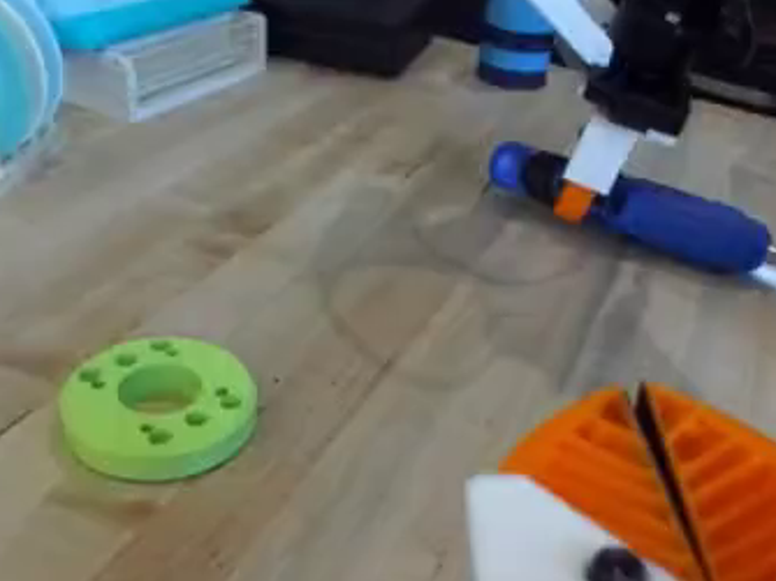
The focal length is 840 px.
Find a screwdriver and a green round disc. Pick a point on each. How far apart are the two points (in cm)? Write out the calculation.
Screwdriver: at (682, 225), depth ≈ 58.1 cm
Green round disc: at (156, 403), depth ≈ 41.0 cm
Gap across the image ≈ 32.6 cm
Depth gap = 58.1 - 41.0 = 17.1 cm
Total distance = sqrt(gap across the image^2 + depth gap^2) = sqrt(32.6^2 + 17.1^2) = 36.8 cm
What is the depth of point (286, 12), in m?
0.820
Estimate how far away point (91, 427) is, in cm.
37.3
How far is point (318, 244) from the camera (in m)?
0.564
